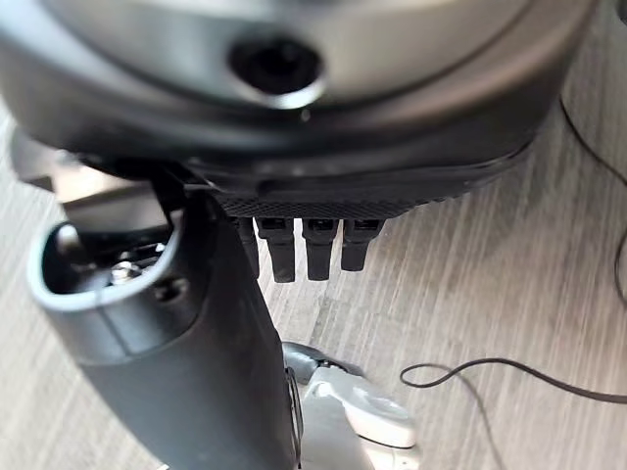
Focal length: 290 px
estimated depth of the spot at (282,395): 97 millimetres
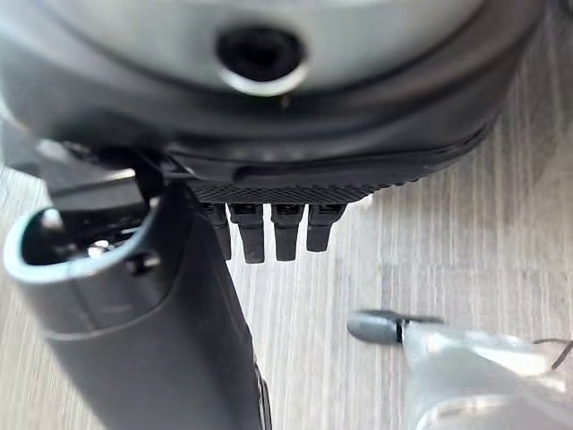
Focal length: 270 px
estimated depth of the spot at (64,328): 49 millimetres
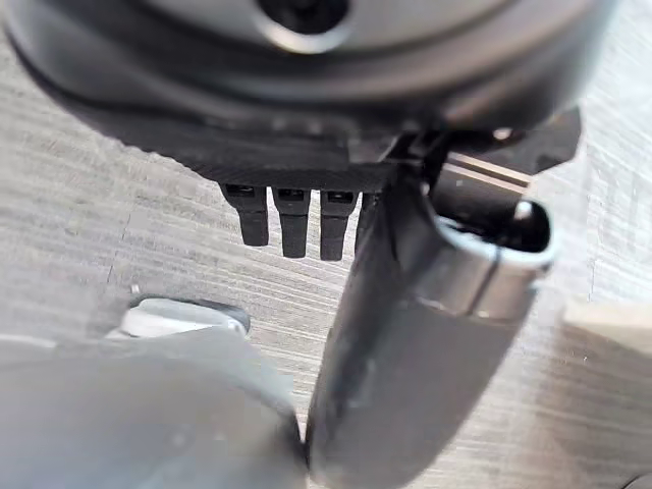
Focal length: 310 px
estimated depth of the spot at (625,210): 981 millimetres
